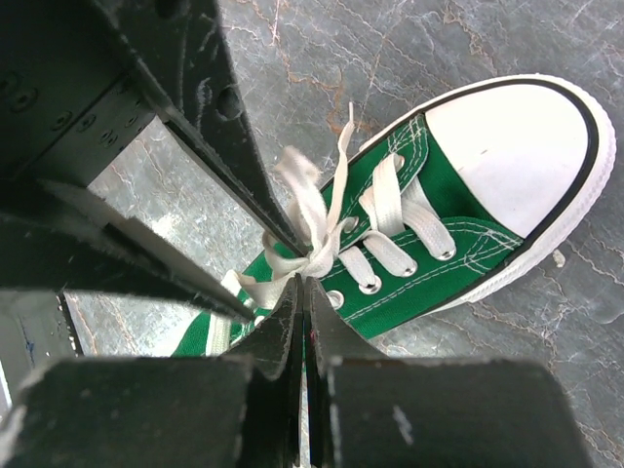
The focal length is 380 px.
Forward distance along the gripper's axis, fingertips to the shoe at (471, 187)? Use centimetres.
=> 3.3 cm
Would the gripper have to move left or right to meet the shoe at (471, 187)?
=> right
